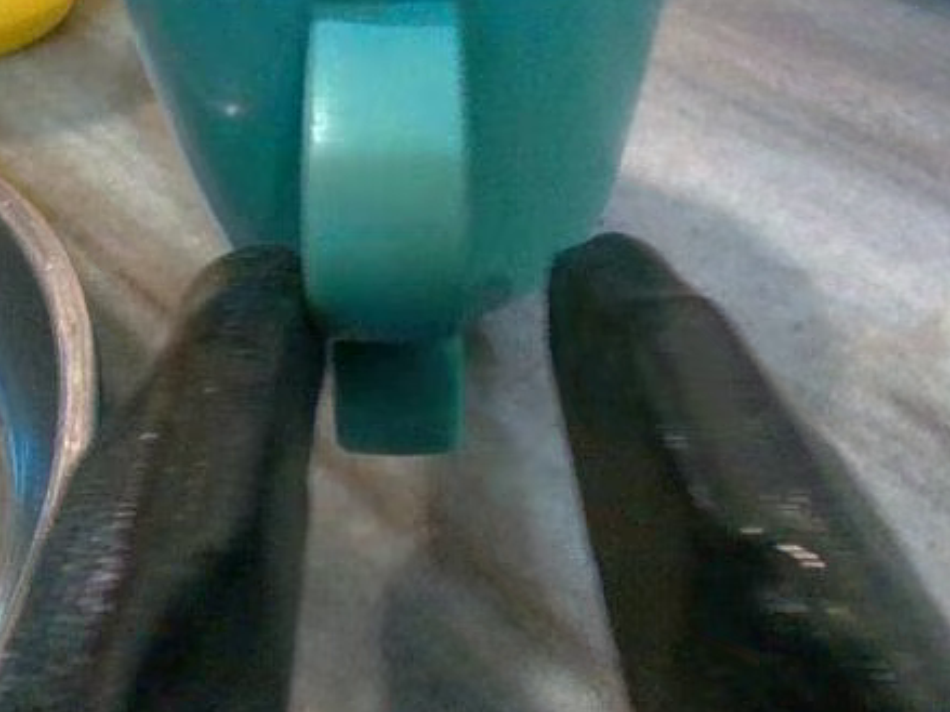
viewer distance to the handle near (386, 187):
8.2cm
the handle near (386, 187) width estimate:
1.6cm
